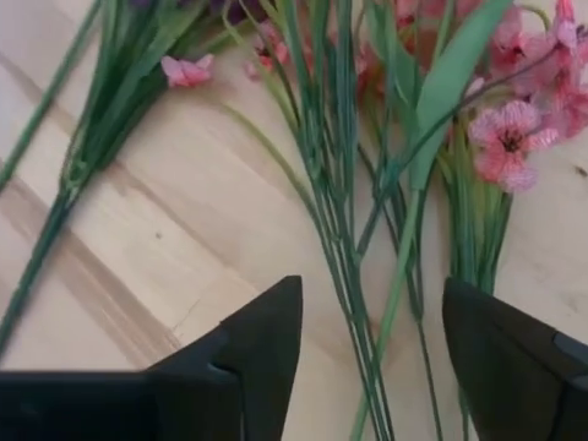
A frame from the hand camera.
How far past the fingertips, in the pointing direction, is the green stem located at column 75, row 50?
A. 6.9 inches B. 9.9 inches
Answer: A
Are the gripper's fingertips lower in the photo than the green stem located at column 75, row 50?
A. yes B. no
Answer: A
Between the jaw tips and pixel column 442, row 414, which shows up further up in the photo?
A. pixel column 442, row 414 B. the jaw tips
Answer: B
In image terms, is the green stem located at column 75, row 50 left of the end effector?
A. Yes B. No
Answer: A
